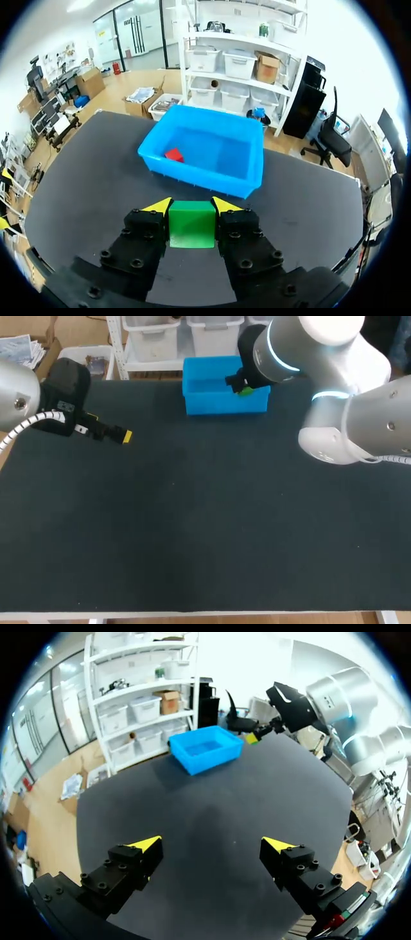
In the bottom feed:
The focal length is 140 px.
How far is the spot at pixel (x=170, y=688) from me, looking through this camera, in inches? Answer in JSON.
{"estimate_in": 55.2}
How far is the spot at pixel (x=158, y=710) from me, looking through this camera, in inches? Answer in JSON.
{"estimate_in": 44.5}
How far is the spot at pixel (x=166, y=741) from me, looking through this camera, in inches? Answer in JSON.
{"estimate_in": 59.5}
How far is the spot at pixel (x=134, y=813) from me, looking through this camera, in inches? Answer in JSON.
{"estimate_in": 12.5}
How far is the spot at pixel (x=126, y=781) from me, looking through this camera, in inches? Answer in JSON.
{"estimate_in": 15.3}
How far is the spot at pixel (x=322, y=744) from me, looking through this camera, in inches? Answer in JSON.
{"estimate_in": 54.8}
